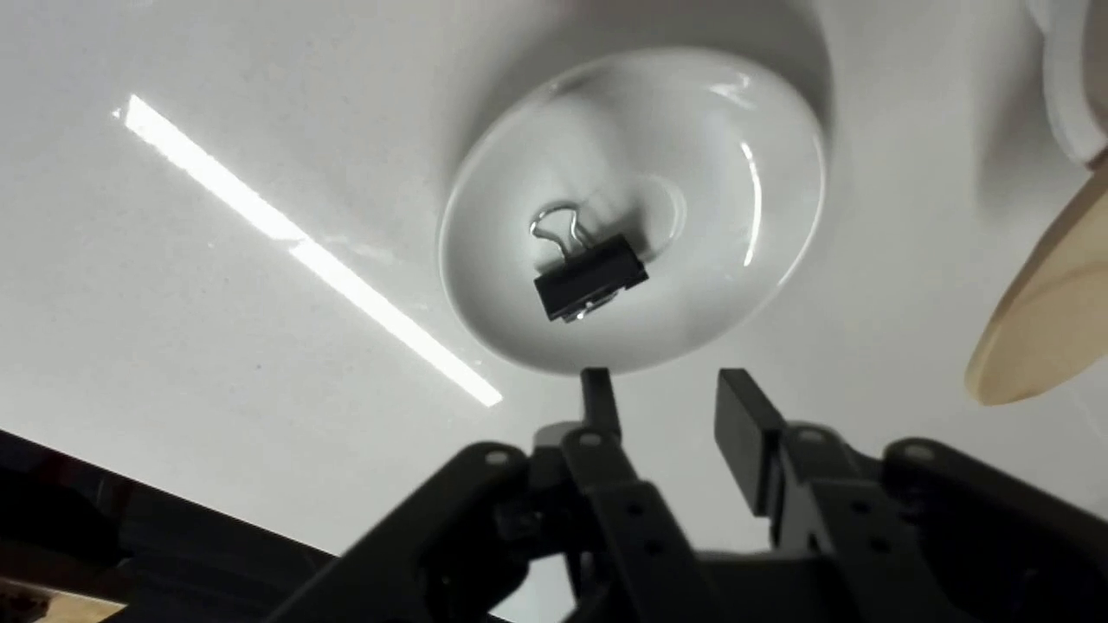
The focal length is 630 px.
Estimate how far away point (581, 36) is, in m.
0.16
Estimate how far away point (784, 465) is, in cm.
11.0
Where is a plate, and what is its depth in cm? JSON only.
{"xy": [718, 199], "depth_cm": 19.8}
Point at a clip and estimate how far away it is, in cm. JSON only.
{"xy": [593, 279], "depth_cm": 19.5}
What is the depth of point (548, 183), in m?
0.18
